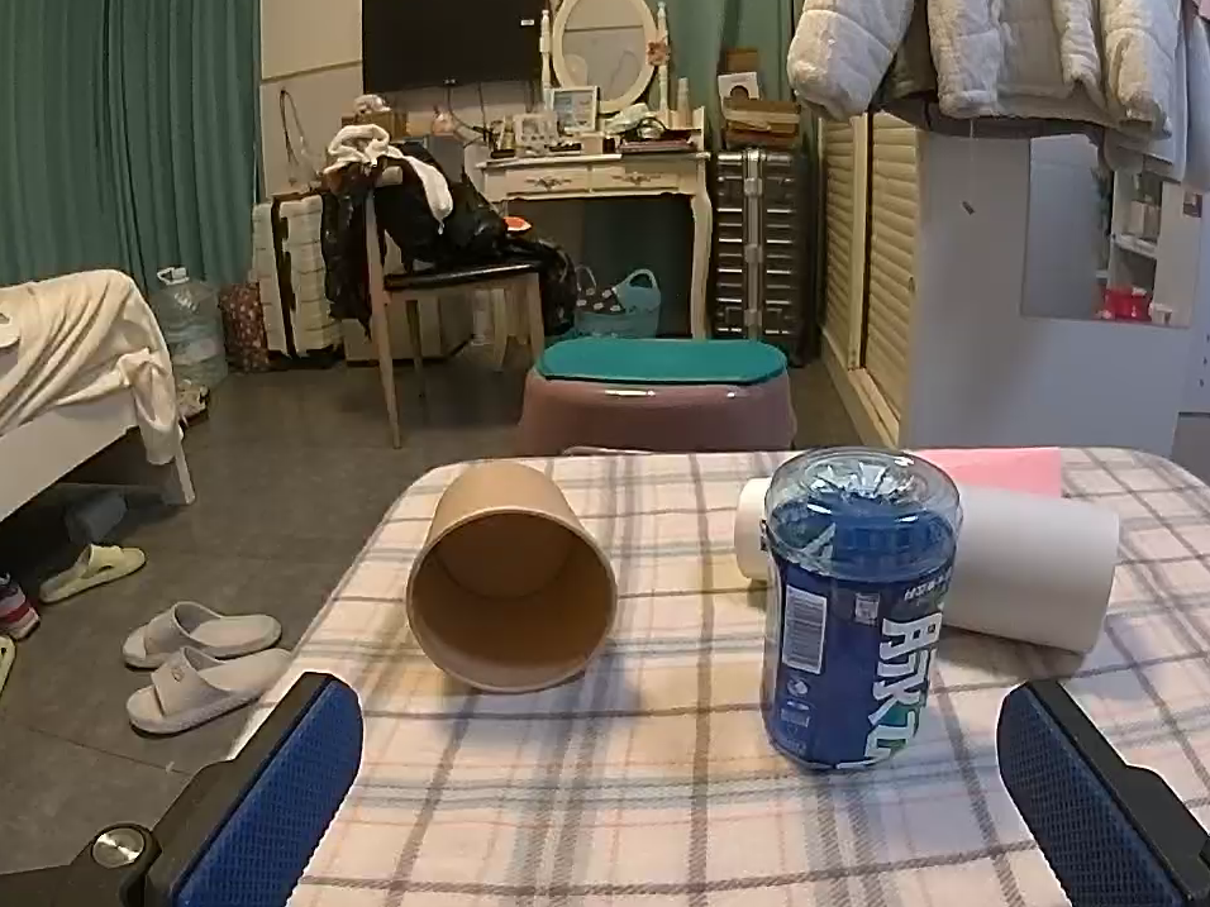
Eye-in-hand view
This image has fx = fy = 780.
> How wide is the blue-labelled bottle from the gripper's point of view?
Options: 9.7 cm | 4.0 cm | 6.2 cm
6.2 cm
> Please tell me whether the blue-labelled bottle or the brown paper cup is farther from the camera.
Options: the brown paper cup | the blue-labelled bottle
the brown paper cup
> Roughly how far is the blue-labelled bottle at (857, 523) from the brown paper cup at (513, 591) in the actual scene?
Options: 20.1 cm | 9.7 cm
20.1 cm
